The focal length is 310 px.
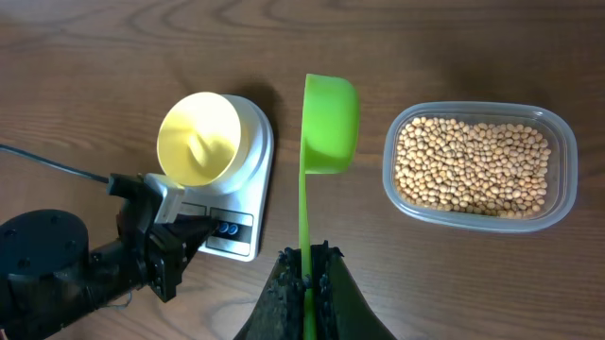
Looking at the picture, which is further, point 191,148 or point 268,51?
point 268,51

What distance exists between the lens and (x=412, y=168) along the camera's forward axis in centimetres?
30.7

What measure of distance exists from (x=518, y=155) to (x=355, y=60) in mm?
229

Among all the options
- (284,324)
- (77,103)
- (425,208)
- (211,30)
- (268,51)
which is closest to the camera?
(284,324)

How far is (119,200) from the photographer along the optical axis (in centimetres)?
50.1

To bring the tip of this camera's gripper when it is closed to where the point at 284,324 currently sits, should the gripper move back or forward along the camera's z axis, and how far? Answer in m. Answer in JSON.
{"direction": "back", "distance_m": 0.034}

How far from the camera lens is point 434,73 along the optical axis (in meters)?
0.386

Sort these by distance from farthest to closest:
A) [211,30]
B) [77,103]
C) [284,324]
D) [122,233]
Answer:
1. [77,103]
2. [211,30]
3. [122,233]
4. [284,324]

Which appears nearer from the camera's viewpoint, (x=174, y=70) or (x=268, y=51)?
(x=268, y=51)

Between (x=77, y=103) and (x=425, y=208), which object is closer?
(x=425, y=208)

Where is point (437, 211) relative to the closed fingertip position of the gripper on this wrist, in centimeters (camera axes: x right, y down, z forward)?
(13.1, 0.6, 19.6)

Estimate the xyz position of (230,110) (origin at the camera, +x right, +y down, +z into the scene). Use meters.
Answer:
(-0.084, -0.070, 0.371)

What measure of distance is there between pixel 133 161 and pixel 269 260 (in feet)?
0.954

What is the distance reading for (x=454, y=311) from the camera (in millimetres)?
329

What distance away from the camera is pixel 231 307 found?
40.8 cm

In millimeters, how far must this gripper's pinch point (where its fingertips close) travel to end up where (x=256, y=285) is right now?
336

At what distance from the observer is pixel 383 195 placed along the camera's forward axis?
0.376 m

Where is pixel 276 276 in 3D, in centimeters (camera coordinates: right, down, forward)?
(-0.6, 3.0, 8.5)

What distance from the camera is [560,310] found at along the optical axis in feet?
0.992

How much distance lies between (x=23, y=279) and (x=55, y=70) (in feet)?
1.897

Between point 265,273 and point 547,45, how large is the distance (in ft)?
1.438

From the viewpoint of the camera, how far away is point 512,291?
0.317 meters

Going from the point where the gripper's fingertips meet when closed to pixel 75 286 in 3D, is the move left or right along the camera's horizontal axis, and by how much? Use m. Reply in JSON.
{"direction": "left", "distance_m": 0.189}

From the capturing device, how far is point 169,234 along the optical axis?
331mm

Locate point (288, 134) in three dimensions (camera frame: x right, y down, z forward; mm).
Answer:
(-15, -47, 430)

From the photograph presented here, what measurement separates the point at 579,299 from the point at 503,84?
0.239 metres

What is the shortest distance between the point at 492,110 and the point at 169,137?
0.371m
